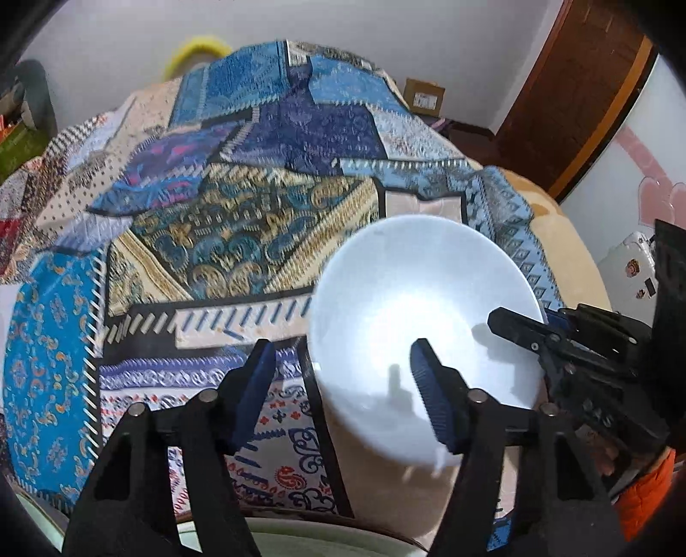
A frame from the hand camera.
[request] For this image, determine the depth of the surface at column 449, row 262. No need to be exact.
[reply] roughly 167mm
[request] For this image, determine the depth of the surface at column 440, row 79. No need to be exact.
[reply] roughly 1273mm
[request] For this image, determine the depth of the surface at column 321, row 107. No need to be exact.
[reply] roughly 339mm
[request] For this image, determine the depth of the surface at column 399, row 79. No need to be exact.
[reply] roughly 1232mm
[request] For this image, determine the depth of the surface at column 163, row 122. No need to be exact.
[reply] roughly 363mm
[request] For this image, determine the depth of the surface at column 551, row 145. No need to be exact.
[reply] roughly 1241mm
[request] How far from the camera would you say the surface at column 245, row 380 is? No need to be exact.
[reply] roughly 84mm
